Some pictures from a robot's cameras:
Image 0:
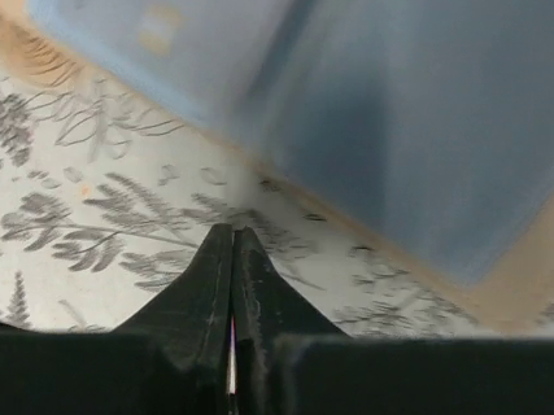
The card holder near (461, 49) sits 0.120 m from the camera.
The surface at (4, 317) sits 0.200 m from the camera.
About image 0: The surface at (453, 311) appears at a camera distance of 0.140 m.
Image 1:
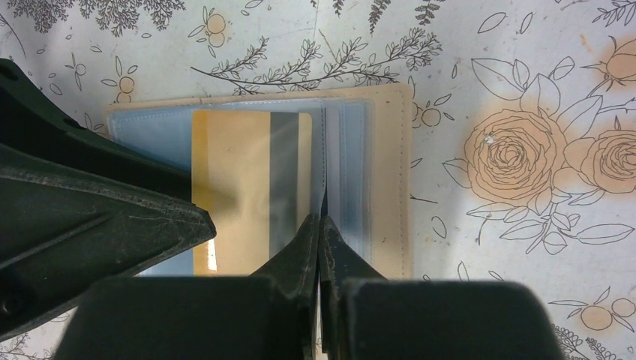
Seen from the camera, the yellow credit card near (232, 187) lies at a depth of 0.152 m.
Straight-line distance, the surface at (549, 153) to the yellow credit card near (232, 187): 0.140 m.
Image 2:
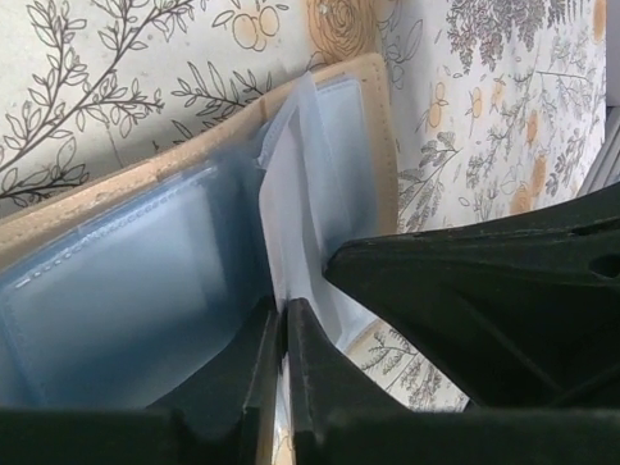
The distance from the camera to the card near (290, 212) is 0.150 m.
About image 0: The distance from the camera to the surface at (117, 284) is 0.176 m.
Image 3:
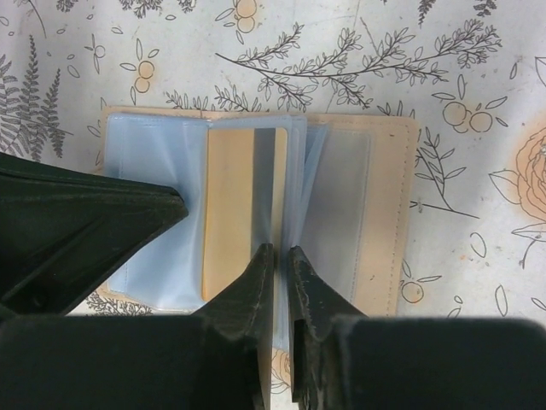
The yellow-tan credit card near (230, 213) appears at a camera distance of 0.160 m.
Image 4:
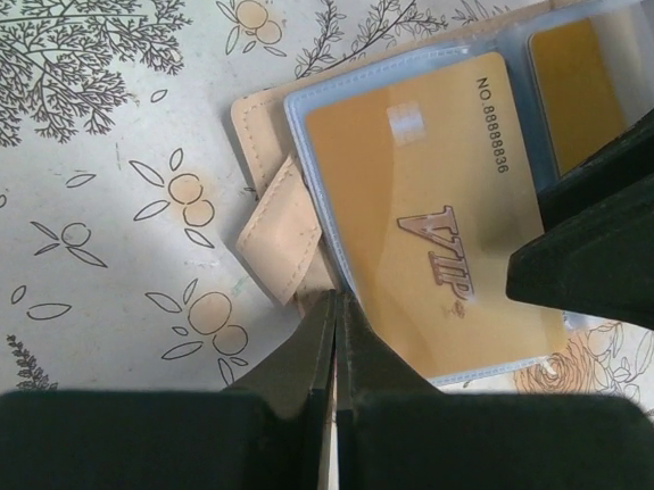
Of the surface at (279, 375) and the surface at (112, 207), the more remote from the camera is the surface at (112, 207).
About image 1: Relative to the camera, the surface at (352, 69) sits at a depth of 0.151 m.
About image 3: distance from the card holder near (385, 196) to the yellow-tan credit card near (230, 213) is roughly 0.067 m
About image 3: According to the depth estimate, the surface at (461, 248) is 0.151 m from the camera.
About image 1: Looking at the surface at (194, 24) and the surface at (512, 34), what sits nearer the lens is the surface at (512, 34).
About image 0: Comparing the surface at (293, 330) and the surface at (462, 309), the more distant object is the surface at (462, 309).
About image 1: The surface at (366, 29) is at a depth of 0.148 m.
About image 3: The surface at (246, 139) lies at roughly 0.151 m from the camera.
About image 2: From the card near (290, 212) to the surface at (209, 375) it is 0.069 m.
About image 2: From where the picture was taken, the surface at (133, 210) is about 0.115 m away.
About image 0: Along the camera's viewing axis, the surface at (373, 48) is 0.126 m out.
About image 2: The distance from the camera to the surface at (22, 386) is 0.099 m.
